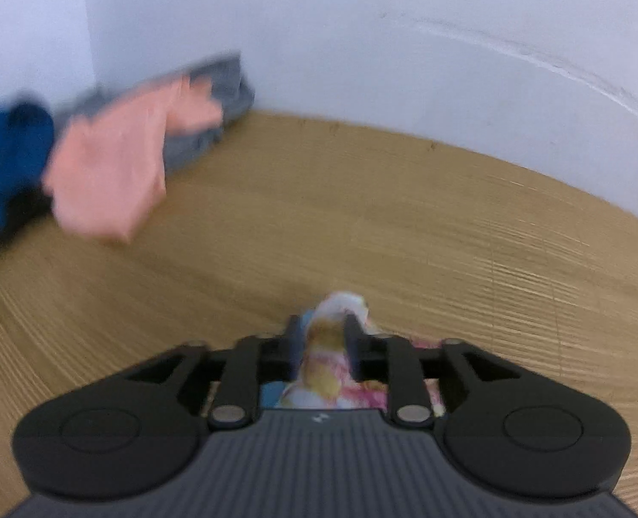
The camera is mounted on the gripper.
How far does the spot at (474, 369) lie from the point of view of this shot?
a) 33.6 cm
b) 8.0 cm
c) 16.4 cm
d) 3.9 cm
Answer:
b
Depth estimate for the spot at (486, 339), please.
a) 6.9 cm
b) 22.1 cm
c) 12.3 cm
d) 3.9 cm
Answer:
b
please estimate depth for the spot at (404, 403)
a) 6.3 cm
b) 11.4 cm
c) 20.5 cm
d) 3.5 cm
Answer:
a
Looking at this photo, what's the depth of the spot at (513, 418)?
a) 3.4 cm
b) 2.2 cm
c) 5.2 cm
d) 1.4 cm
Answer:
c
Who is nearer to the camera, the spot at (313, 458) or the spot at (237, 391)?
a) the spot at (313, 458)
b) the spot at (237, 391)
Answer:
a
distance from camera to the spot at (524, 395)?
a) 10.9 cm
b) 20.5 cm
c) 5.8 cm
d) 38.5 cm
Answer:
c
